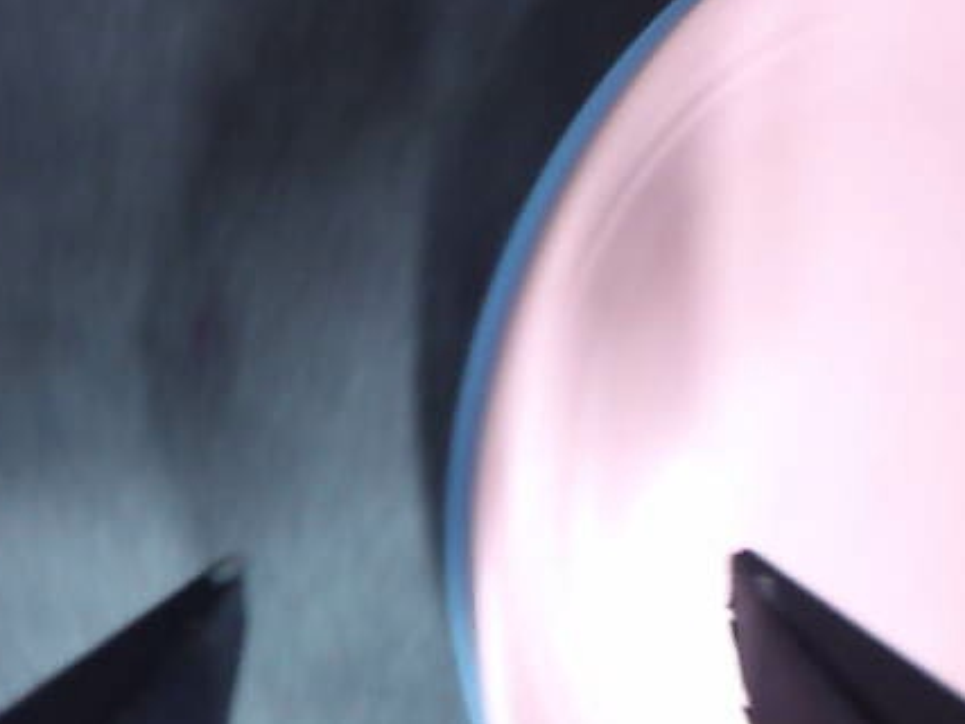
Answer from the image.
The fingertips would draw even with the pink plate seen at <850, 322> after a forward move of 8cm.
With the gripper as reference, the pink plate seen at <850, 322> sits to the right.
